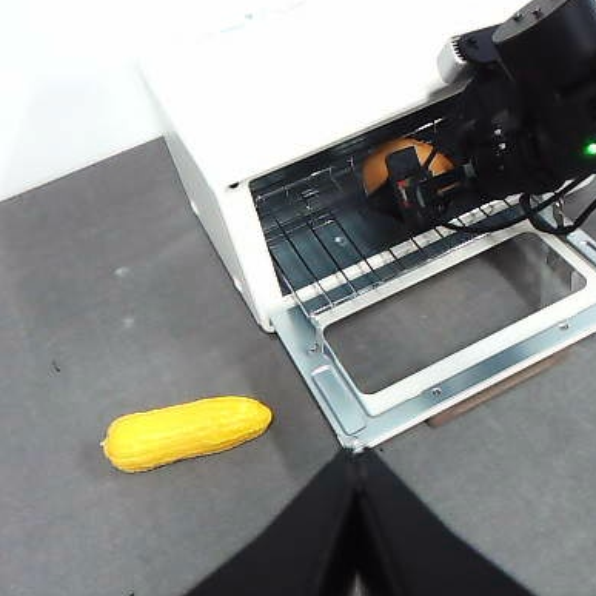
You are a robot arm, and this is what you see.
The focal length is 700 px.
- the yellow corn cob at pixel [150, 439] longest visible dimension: 13cm
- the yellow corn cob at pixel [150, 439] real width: 4cm
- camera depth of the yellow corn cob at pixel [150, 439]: 56cm
